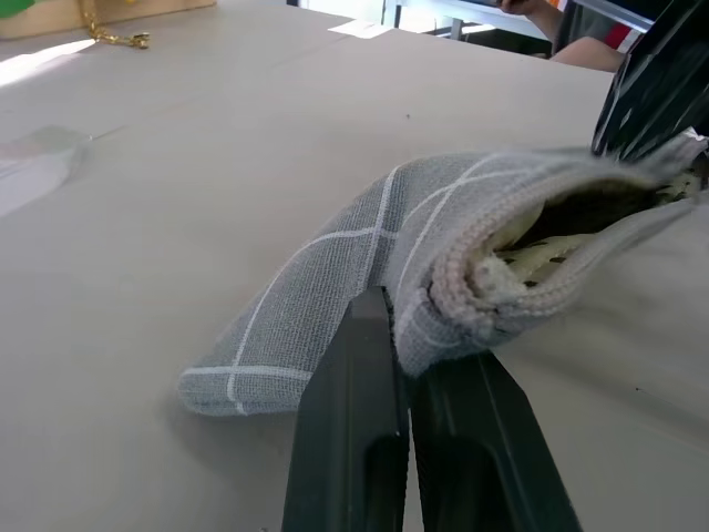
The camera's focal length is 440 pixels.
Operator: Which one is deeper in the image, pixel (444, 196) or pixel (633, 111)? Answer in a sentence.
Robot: Pixel (633, 111) is deeper.
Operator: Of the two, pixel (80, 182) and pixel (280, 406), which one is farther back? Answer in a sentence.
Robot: The farther one is pixel (80, 182).
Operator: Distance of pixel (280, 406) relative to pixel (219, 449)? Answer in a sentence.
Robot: I get 29 mm.
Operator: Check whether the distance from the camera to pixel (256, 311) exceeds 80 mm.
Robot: yes
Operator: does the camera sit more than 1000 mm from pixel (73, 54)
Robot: no
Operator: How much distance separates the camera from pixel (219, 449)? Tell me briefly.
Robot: 121 mm, roughly.
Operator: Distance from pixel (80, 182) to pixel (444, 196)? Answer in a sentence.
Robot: My estimate is 230 mm.
